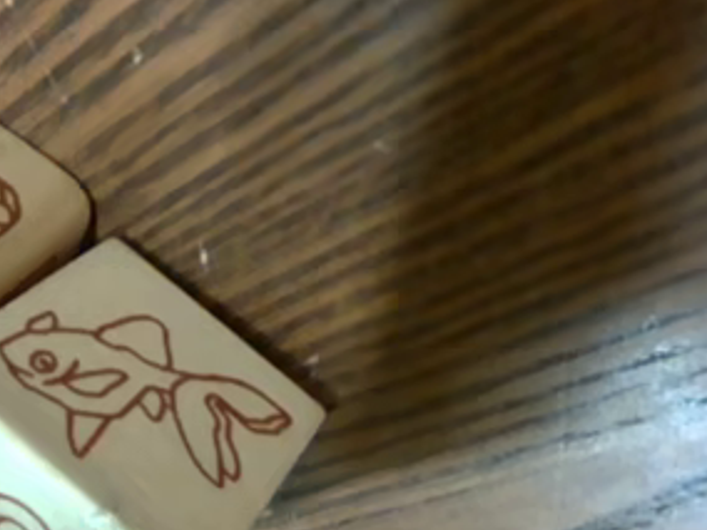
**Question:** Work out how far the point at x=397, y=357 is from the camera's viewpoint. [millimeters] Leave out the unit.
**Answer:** 88

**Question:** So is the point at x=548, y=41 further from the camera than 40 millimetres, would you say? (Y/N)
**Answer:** Y

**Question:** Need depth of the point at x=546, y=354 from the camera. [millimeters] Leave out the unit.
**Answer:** 84

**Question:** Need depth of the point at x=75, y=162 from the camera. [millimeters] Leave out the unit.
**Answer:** 86

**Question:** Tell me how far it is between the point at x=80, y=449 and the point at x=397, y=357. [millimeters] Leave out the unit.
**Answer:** 35

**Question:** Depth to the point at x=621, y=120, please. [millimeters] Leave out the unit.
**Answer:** 73

